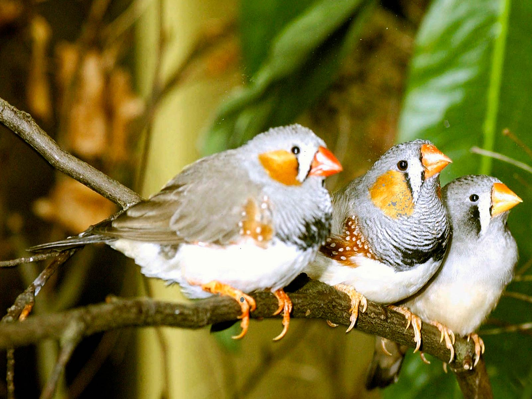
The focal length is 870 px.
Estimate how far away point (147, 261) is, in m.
0.250
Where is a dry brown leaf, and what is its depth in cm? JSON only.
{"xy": [39, 70], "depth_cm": 46.9}
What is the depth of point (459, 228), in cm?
31.0
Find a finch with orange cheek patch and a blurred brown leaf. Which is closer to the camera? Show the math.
Finch with orange cheek patch: at (232, 220), depth ≈ 24.1 cm
Blurred brown leaf: at (89, 110), depth ≈ 49.6 cm
Comparison: 24.1 < 49.6
Closer to the camera: finch with orange cheek patch
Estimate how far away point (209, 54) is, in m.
0.533
